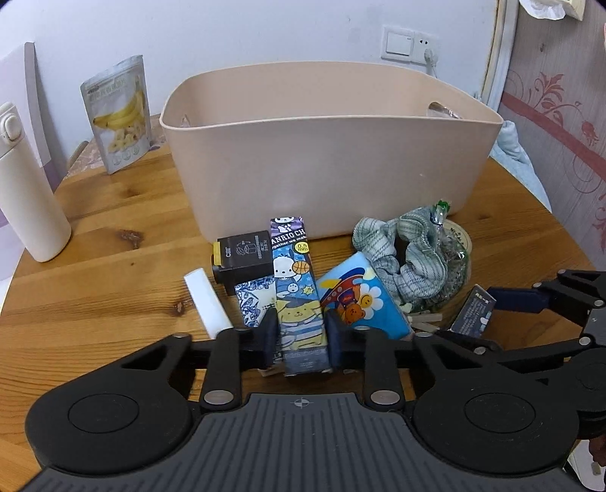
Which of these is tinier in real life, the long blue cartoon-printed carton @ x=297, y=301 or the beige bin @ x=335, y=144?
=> the long blue cartoon-printed carton
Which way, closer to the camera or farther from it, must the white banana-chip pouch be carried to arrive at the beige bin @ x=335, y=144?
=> closer
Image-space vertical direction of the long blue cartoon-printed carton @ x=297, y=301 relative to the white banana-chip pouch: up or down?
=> down
